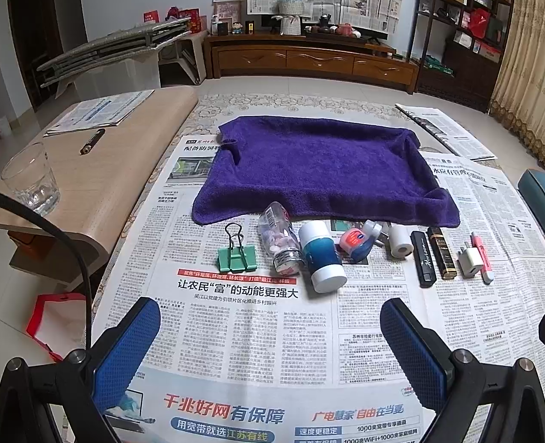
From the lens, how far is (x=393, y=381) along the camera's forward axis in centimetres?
20.1

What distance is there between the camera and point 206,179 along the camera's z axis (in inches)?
14.05

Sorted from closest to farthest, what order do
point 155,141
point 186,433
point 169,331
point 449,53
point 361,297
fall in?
point 186,433
point 169,331
point 361,297
point 155,141
point 449,53

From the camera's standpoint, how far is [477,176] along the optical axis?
42.5 cm

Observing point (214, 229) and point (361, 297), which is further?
point (214, 229)

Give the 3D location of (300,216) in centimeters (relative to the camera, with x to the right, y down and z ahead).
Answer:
(3.6, -0.6, 34.1)

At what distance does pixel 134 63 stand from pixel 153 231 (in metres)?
1.308

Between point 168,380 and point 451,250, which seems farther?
point 451,250

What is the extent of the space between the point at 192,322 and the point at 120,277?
4.35 inches

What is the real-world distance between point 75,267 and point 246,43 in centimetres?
207.4

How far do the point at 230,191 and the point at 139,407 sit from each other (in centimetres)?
26.9

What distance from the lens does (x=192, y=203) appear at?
0.355m

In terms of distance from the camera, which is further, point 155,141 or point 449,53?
point 449,53

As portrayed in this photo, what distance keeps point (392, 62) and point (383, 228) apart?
214.9 centimetres

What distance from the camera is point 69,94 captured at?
1.620 meters

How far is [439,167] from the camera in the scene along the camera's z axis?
1.430 ft

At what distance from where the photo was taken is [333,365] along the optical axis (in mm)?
216

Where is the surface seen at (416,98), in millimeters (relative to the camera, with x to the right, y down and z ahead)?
(1265, -1087, 1879)

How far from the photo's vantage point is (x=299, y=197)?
322 mm

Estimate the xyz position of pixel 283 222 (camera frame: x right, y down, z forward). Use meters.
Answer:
(0.012, 0.001, 0.290)

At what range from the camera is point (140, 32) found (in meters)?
0.919

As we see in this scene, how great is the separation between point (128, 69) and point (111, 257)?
4.331ft

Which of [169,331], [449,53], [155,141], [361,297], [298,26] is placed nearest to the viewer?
[169,331]
